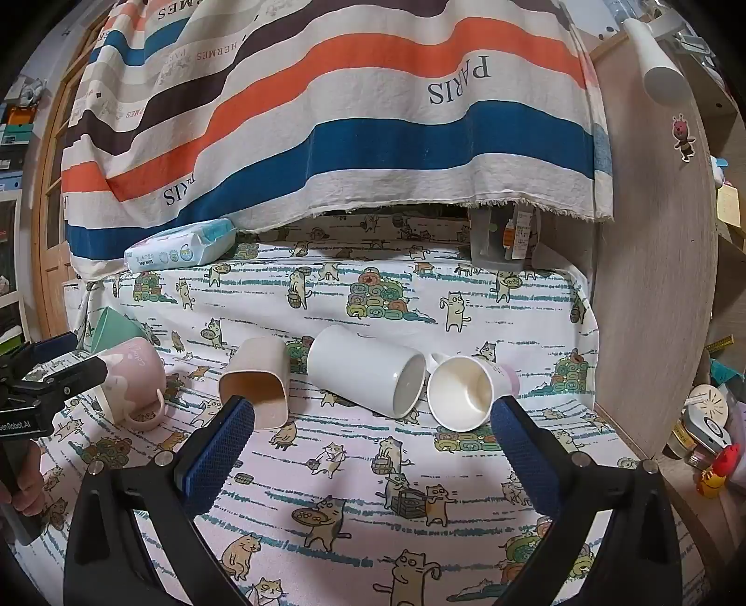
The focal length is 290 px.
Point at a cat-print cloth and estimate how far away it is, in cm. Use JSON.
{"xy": [348, 506], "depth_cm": 17.9}
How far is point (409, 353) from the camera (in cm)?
27.9
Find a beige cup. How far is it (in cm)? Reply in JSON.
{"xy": [247, 369], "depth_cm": 24.8}
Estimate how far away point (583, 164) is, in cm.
23.3
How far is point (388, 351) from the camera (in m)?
0.284
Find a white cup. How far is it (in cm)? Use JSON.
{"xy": [379, 375], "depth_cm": 26.9}
